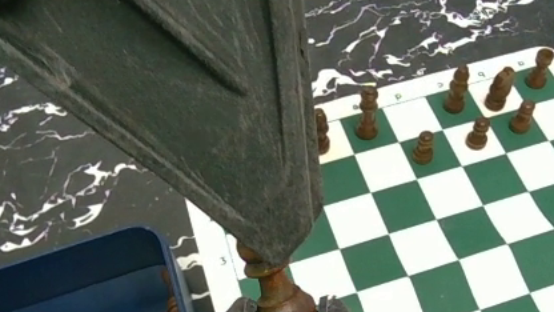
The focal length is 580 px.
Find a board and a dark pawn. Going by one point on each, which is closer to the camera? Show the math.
Board: pixel (522, 275), depth ~ 39.3 cm
Dark pawn: pixel (460, 83), depth ~ 43.9 cm
Depths: 39.3 < 43.9
Closer to the camera: board
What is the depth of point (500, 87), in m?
0.441
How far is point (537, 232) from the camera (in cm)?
40.8
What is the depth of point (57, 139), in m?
0.466
